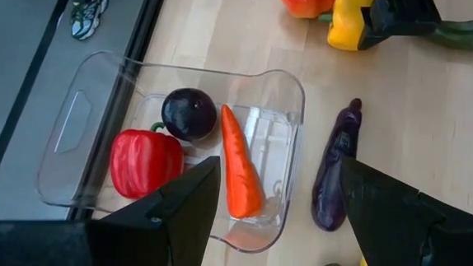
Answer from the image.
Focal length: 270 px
Query: If the red pepper at 145,161 were knocked directly away from the carrot, would it slide toward the left or right edge of the picture?
Result: left
Query: If a plate must go to the left of both the red pepper at 145,161 and the carrot in the image, which one must it go beside, the red pepper at 145,161 or the carrot?
Result: the red pepper
